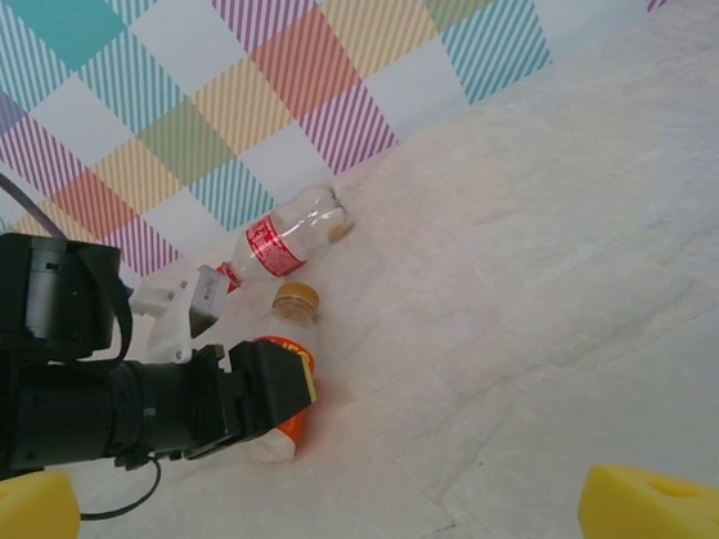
Should the jaws be shifted right to match up with the red-label bottle near column 279, row 242? Nope
Estimate the camera's range to the red-label bottle near column 279, row 242. Round it. Say it as you would aloud. Fifty centimetres
